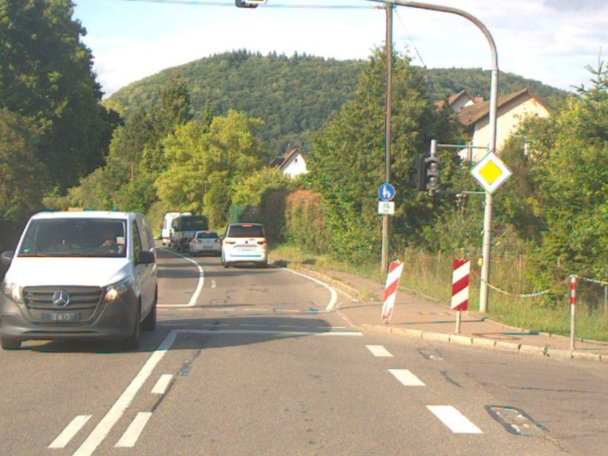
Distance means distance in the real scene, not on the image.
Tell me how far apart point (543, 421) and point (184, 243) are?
2636 inches

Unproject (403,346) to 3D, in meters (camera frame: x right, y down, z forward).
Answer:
(1.42, 1.62, 16.73)

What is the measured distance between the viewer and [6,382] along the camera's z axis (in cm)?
1230

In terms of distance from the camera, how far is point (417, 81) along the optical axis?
46647 mm

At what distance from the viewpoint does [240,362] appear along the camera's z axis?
46.8 ft

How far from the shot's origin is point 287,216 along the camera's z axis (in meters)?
68.8

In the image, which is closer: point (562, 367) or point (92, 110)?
point (562, 367)

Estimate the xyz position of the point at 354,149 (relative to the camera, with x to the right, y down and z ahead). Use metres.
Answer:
(1.96, -2.90, 45.38)

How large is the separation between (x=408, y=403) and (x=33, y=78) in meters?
52.6

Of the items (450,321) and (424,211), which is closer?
(450,321)

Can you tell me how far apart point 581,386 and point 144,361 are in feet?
17.1

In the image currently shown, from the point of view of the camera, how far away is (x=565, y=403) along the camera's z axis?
11433 millimetres

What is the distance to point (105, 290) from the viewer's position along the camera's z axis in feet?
51.8

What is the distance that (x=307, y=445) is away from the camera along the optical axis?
28.4ft

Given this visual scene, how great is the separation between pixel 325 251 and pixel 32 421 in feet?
162

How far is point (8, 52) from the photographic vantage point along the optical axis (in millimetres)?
59713

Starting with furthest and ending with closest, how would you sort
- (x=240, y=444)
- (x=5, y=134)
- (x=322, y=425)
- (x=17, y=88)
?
(x=17, y=88) → (x=5, y=134) → (x=322, y=425) → (x=240, y=444)

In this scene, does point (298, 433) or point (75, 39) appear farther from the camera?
point (75, 39)

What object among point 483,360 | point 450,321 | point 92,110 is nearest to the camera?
point 483,360

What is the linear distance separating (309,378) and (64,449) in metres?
4.71

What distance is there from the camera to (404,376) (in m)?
13.1

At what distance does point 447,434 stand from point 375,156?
35.7 meters

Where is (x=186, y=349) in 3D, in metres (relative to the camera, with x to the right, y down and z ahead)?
(-1.60, 1.58, 15.77)
